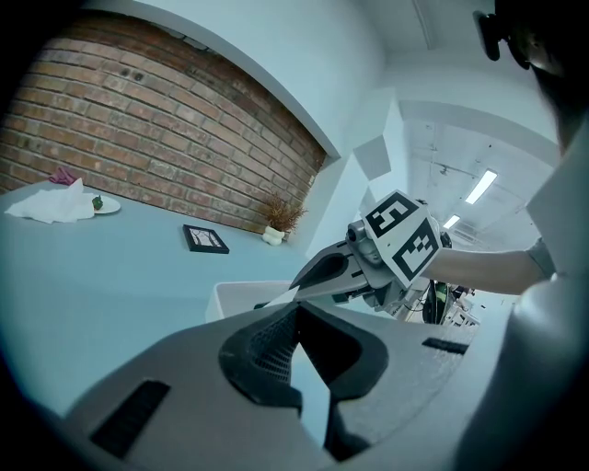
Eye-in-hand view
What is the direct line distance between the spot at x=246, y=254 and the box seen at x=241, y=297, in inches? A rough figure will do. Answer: About 11 in.
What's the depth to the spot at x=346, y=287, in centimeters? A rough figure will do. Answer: Somewhere near 15 cm.
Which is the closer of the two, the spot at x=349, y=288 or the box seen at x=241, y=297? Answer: The spot at x=349, y=288.
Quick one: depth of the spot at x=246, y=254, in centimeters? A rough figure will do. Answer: About 46 cm from the camera.
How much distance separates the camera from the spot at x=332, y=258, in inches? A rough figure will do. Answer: About 8 in from the camera.
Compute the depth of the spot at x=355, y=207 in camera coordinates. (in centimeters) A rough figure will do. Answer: Depth: 104 cm.
